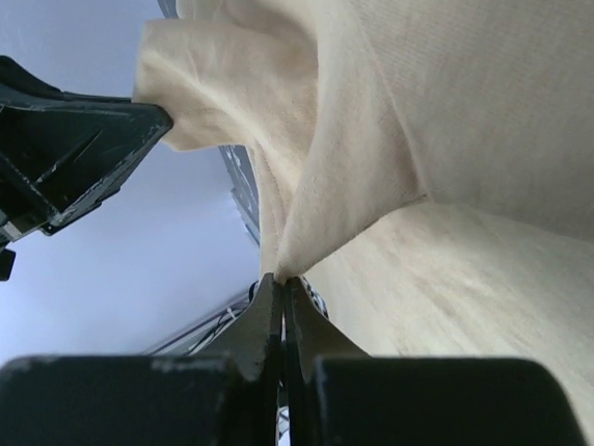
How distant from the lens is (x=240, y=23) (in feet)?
0.63

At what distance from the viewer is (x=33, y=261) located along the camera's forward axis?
1.992 ft

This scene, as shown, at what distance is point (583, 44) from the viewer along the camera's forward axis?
0.229 ft

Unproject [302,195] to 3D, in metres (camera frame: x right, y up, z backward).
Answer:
(0.002, 0.009, -0.132)

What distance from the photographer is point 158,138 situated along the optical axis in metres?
0.21

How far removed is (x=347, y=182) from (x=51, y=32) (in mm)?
469

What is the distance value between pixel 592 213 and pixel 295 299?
0.07 metres

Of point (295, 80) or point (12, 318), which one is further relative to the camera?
point (12, 318)

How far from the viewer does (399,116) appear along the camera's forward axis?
0.11m

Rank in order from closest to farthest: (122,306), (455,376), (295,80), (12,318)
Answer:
(455,376) < (295,80) < (12,318) < (122,306)

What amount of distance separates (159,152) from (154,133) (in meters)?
0.41

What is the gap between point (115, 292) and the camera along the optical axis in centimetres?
72.2

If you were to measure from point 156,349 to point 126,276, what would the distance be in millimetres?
250

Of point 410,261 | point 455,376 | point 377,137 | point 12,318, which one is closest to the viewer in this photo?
point 455,376

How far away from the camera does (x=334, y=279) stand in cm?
31.7

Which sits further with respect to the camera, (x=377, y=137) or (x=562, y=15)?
(x=377, y=137)

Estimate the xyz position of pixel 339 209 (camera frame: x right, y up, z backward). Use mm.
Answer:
(13, 4, -131)

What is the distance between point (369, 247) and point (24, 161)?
189 mm

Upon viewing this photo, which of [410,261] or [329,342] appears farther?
[410,261]

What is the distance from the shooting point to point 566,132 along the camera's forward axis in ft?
0.26

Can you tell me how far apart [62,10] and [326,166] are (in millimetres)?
456

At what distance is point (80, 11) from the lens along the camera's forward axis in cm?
43.9

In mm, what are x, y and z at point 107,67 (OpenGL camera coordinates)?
(-231, 190, -488)
